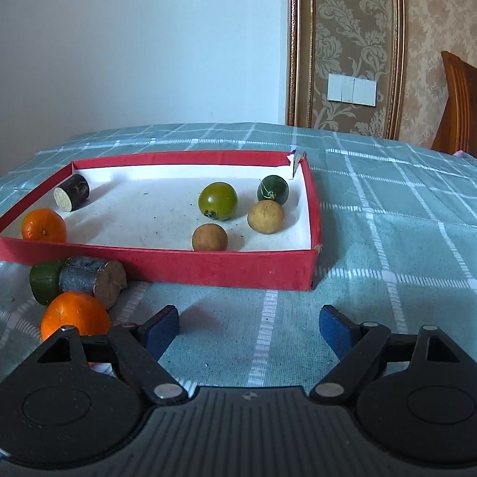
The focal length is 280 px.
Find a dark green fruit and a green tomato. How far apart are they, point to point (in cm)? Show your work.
Dark green fruit: pixel (273, 188), depth ≈ 24.1 cm
Green tomato: pixel (218, 199), depth ≈ 23.4 cm
Offset across the image ≈ 4.9 cm
Depth offset = 24.1 - 23.4 = 0.7 cm
Total distance = √(offset across the image² + depth offset²) = √(4.9² + 0.7²) = 4.9 cm
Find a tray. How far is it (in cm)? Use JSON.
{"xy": [141, 216], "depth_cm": 25.8}
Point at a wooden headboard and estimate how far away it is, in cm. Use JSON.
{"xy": [467, 121], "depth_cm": 70.7}
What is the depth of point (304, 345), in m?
0.147
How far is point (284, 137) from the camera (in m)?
0.505
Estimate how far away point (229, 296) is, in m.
0.178
